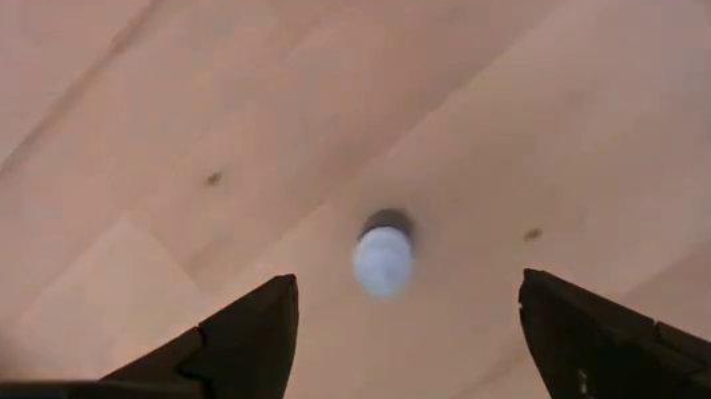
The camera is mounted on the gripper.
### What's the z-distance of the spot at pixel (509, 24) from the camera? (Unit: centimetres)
13.6

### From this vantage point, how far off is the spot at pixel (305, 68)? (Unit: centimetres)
14.8

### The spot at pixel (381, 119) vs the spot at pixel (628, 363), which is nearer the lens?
spot at pixel (628, 363)

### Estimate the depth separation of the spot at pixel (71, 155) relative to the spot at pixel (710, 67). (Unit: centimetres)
3.7

